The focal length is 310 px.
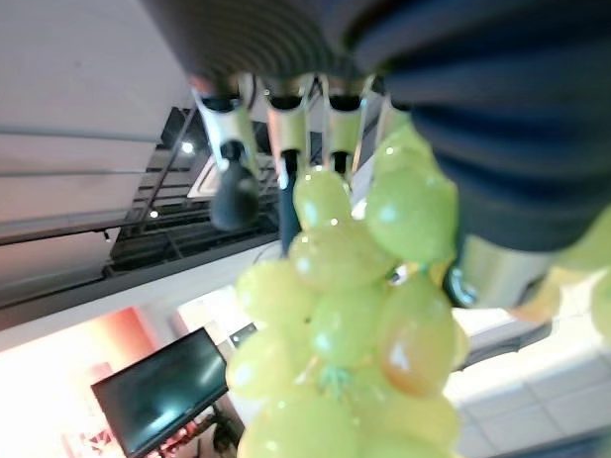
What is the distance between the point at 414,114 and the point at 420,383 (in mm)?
68

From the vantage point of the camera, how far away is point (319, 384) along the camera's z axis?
9.2cm

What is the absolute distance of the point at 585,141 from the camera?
0.05 metres

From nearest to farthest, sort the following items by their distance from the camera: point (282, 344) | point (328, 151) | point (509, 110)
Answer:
point (509, 110) < point (282, 344) < point (328, 151)

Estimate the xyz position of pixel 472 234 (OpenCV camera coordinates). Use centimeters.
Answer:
(3.8, 0.1, 6.8)

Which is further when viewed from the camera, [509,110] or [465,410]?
[465,410]

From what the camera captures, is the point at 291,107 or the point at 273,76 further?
the point at 291,107

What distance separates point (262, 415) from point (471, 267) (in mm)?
73

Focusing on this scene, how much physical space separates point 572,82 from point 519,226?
2.7 cm

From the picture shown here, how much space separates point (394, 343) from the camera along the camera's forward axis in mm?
83

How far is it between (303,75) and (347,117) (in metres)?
0.04

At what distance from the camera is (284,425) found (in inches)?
3.27

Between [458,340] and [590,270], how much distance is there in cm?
3.8

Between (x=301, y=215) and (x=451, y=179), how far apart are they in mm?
63

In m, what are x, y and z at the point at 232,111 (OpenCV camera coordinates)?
(-0.025, -0.040, 0.109)

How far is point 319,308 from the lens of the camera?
0.10 m

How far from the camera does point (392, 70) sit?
0.06 metres

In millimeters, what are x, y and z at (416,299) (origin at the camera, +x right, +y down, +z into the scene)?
(31, 20, 85)

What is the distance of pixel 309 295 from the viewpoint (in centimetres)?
10.1

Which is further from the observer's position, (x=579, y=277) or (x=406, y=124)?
(x=406, y=124)

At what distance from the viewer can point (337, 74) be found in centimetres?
9.1

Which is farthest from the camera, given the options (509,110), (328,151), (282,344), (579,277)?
(328,151)

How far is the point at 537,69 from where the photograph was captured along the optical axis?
42 mm
